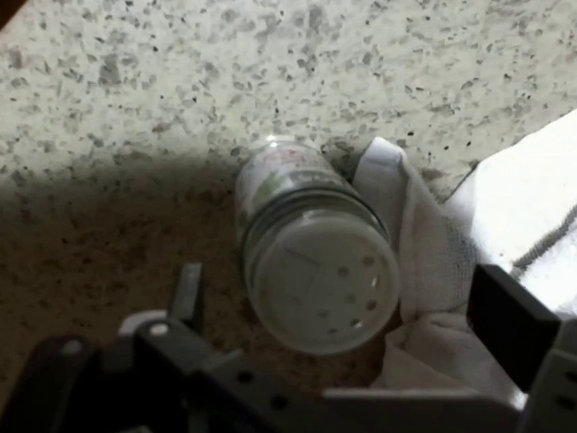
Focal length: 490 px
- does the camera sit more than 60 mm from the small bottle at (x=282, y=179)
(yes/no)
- Yes.
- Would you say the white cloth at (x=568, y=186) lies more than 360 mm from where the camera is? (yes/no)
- No.
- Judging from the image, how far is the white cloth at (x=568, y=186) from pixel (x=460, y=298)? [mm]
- Around 73 mm.
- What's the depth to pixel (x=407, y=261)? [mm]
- Around 235 mm.
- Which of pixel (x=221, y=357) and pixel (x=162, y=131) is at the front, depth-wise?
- Pixel (x=221, y=357).
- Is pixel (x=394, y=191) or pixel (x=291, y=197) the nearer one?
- Pixel (x=291, y=197).
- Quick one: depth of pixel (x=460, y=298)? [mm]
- Around 243 mm.
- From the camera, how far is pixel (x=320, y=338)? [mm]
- Around 135 mm.
